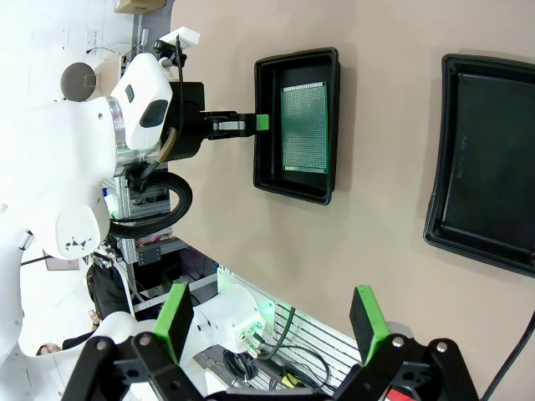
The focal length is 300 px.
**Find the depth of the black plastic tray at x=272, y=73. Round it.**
41 cm

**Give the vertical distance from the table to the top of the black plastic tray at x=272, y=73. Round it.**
3 cm

